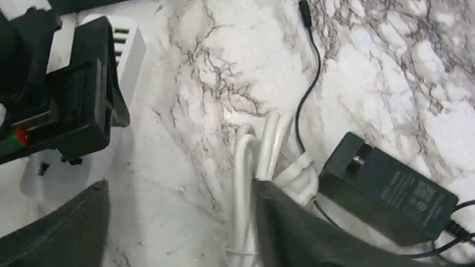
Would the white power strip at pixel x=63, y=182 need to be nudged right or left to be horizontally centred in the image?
right

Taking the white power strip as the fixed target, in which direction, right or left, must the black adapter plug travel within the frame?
left

